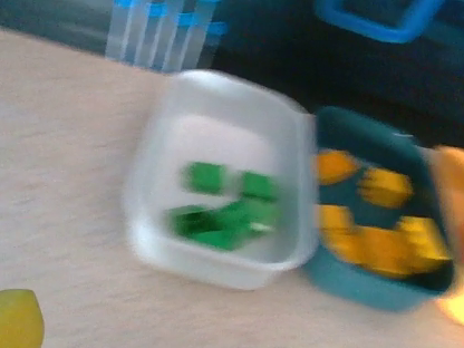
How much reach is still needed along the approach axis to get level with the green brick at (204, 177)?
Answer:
Approximately 326 millimeters
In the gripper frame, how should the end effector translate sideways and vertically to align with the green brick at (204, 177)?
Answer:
52 millimeters to the left; 154 millimeters down
